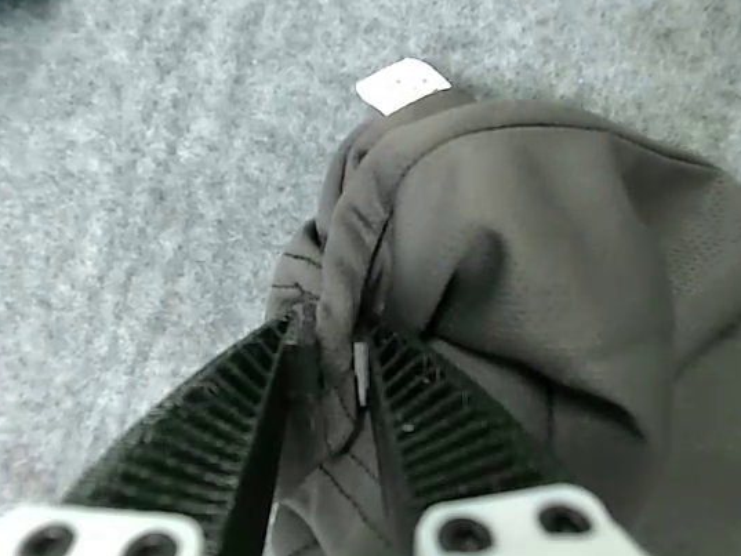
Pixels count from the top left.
Q1. Length of the white tag at (406,80) (longest side), in m?
A1. 0.017 m

